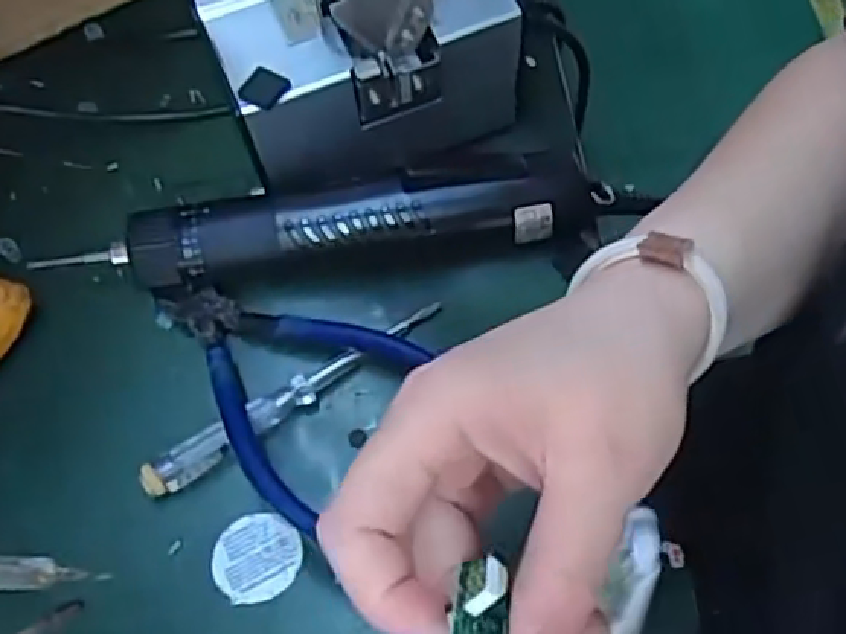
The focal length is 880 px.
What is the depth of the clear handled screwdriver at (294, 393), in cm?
37.0
